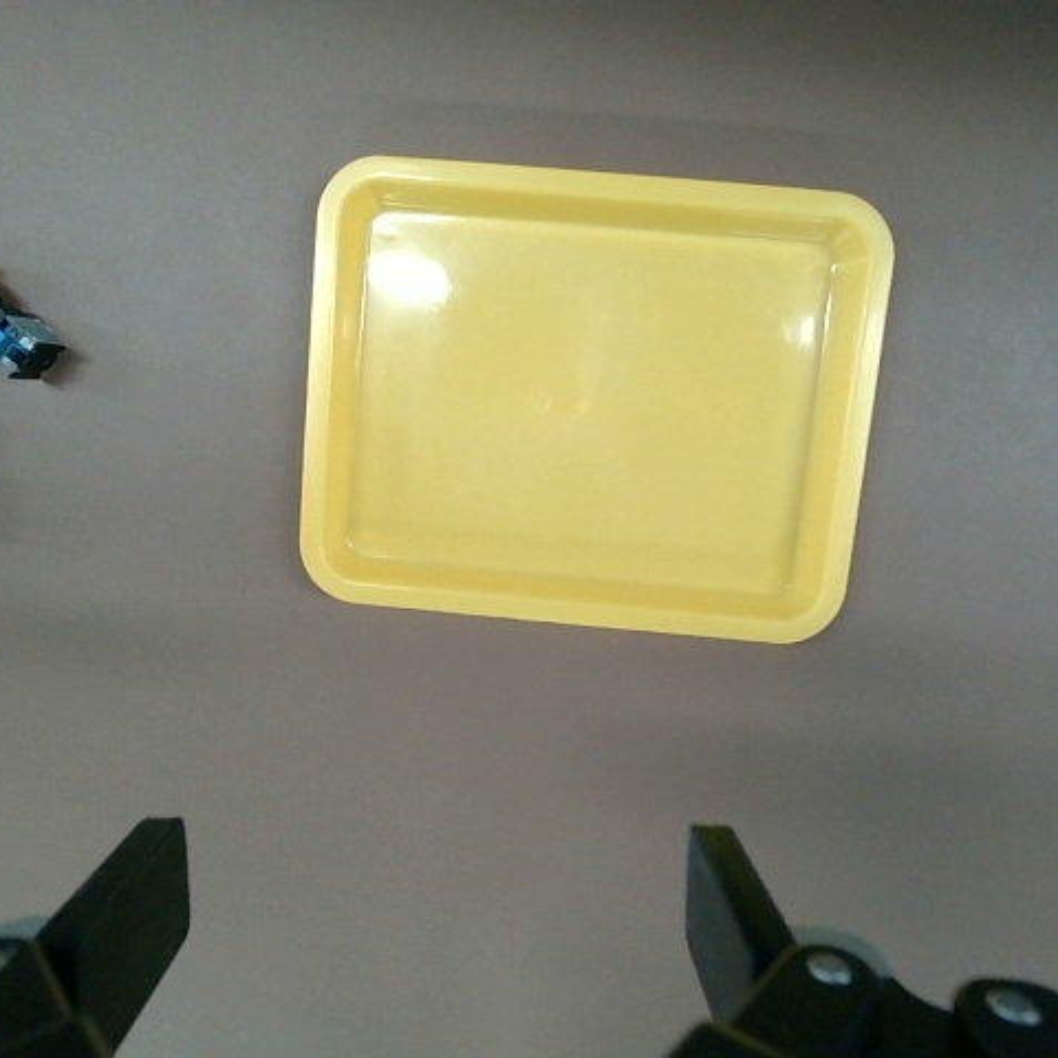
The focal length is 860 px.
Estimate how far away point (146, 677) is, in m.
0.575
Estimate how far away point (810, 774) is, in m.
0.558
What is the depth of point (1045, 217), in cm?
50.3
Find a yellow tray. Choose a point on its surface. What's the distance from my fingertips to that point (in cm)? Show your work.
Where the fingertips would meet: pixel (445, 843), depth ≈ 16.4 cm
Yellow tray: pixel (598, 397), depth ≈ 53.2 cm
Ahead = object depth - fingertip depth = 53.2 - 16.4 = 36.8 cm
Right of the fingertips ≈ 7.1 cm
Down from the fingertips ≈ -14.3 cm
Total distance = √(ahead² + right² + down²) = √(36.8² + 7.1² + (-14.3)²) = 40.1 cm
